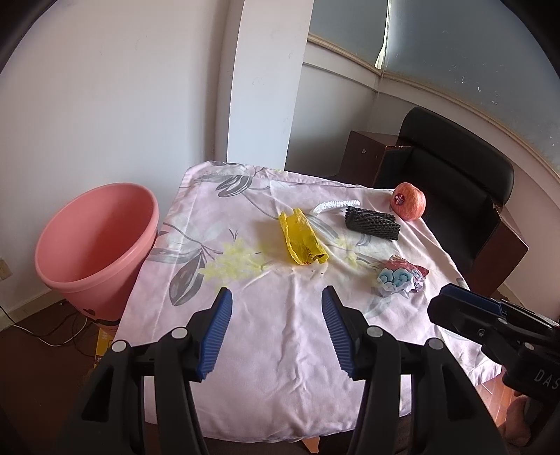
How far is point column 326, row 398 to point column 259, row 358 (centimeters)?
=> That's roughly 7.2 centimeters.
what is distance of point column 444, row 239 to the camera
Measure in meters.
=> Approximately 0.651 meters.
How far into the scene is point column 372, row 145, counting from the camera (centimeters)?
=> 75.9 centimeters or so.
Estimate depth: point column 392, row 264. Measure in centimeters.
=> It's roughly 26.1 centimeters from the lens.
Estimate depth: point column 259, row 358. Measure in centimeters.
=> That's 17.3 centimeters.
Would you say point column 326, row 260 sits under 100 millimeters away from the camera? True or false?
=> false
